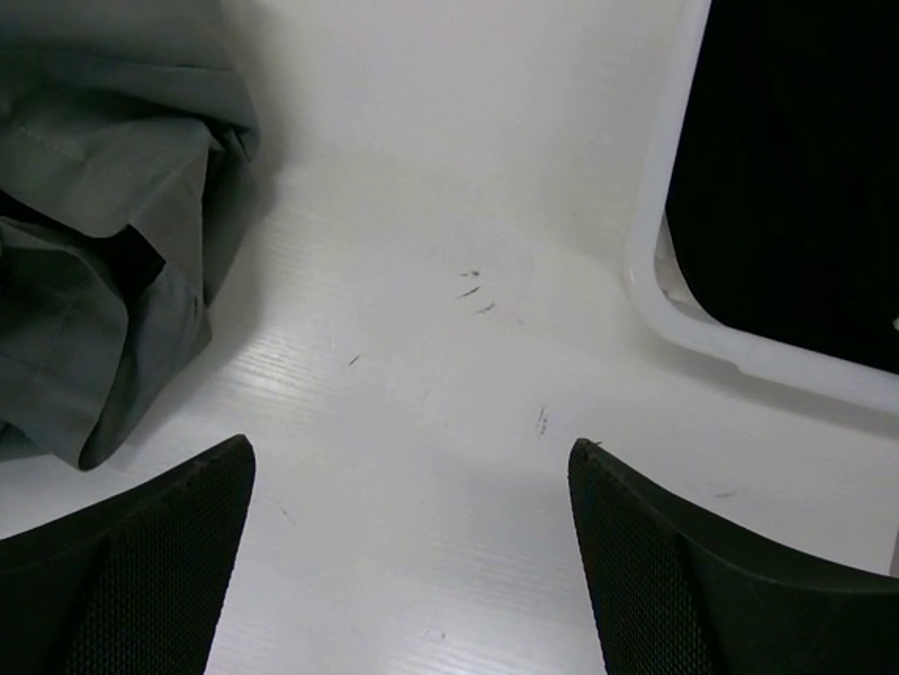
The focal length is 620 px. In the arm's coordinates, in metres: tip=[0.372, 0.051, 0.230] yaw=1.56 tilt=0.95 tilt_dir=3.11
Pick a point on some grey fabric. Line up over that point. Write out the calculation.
Grey fabric: at (86, 126)
Where the gripper would land: (412, 432)
Gap right in the image ≈ -0.165 m
Gap up in the image ≈ 0.152 m
Image right, in the arm's axes = (cos(yaw), sin(yaw)) = (cos(1.56), sin(1.56)) = (0.011, 1.000)
Image up, in the arm's axes = (-sin(yaw), cos(yaw)) = (-1.000, 0.011)
Move = gap right * image right + gap up * image up = -0.165 * (0.011, 1.000) + 0.152 * (-1.000, 0.011) = (-0.154, -0.163) m
Target = tip + move = (0.372, 0.051) + (-0.154, -0.163) = (0.218, -0.112) m
Length of the move = sqrt((-0.154)^2 + (-0.163)^2) = 0.224 m
Lined up to begin with (within 0.02 m)? 0.224 >= 0.02, so no
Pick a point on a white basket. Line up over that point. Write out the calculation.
White basket: at (766, 359)
Where the gripper would land: (412, 432)
Gap right in the image ≈ 0.159 m
Gap up in the image ≈ 0.035 m
Image right, in the arm's axes = (cos(yaw), sin(yaw)) = (cos(1.56), sin(1.56)) = (0.011, 1.000)
Image up, in the arm's axes = (-sin(yaw), cos(yaw)) = (-1.000, 0.011)
Move = gap right * image right + gap up * image up = 0.159 * (0.011, 1.000) + 0.035 * (-1.000, 0.011) = (-0.033, 0.159) m
Target = tip + move = (0.372, 0.051) + (-0.033, 0.159) = (0.339, 0.210) m
Length of the move = sqrt((-0.033)^2 + 0.159^2) = 0.162 m
Lined up to begin with (within 0.02 m)? 0.162 >= 0.02, so no
